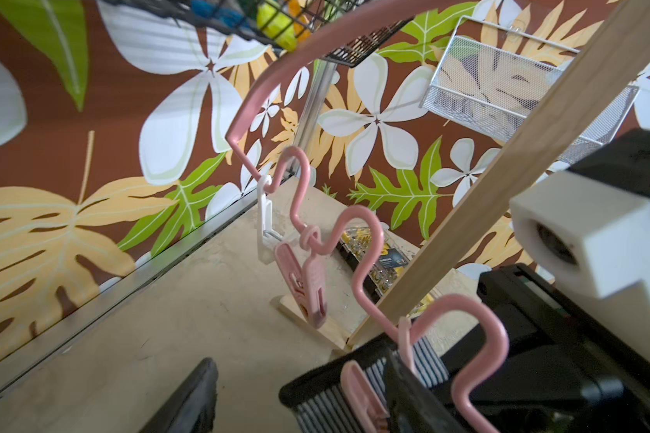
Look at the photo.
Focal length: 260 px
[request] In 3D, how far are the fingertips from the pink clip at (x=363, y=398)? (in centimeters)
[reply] About 3.6 cm
